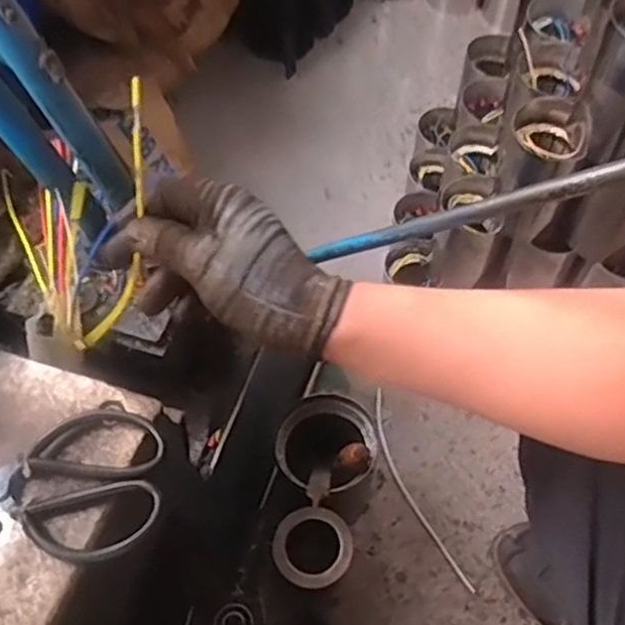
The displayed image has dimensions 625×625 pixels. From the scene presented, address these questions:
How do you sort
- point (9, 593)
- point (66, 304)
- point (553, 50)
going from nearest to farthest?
point (9, 593), point (66, 304), point (553, 50)

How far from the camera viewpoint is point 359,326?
0.421 meters

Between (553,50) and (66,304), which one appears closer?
(66,304)

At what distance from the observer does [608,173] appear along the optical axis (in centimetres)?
32.8

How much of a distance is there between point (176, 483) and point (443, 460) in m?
0.427

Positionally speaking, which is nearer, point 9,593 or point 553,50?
point 9,593

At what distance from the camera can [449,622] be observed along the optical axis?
80.4 cm

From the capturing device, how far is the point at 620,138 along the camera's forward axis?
69.6cm

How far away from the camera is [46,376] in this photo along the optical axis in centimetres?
50.6

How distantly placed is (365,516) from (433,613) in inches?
5.96

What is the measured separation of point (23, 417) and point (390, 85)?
1.096 metres

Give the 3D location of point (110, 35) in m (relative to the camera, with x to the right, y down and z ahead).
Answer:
(-0.275, -0.376, 1.022)

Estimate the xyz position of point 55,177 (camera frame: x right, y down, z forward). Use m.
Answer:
(-0.202, -0.103, 0.579)

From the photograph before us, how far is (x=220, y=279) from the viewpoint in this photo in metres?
0.418

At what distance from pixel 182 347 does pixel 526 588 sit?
1.653ft

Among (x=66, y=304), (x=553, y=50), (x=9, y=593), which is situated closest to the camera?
(x=9, y=593)

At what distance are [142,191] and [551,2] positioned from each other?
2.211 feet

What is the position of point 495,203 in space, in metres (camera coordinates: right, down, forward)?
(0.104, -0.060, 0.384)

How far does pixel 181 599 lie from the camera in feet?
2.647

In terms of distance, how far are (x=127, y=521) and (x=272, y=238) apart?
0.205 metres

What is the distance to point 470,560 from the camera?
0.843m

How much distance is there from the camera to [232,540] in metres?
0.851
